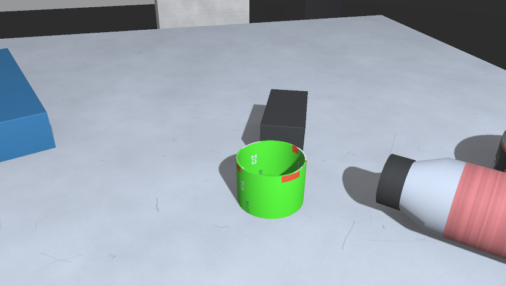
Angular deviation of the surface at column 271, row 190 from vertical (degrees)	0
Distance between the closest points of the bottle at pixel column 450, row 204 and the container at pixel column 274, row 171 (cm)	4
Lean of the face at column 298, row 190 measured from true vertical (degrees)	1
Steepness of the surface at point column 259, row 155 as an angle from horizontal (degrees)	90
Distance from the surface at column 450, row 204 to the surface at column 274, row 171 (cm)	11
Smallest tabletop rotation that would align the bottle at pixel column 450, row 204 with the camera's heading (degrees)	57
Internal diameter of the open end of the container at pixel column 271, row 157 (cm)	4
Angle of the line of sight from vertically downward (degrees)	61
